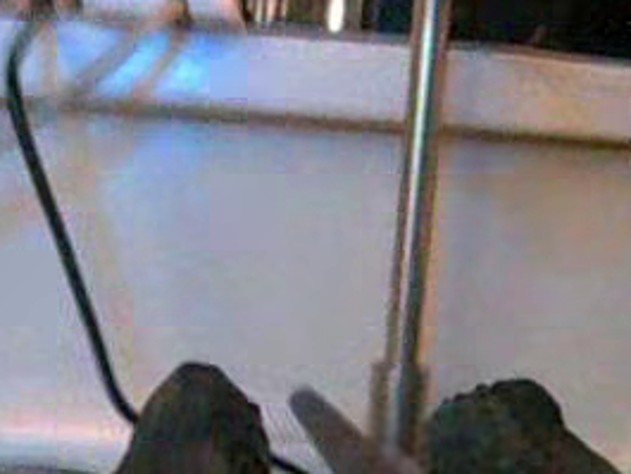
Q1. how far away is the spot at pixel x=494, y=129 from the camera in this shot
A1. 470 millimetres.

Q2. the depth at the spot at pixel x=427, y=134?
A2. It's 432 millimetres away.

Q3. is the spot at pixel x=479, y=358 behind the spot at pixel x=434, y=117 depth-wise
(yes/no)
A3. yes

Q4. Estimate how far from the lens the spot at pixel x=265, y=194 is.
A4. Depth: 484 millimetres.

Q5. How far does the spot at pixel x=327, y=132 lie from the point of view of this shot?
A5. Close to 483 millimetres.

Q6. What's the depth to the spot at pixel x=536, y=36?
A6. Looks like 527 millimetres.

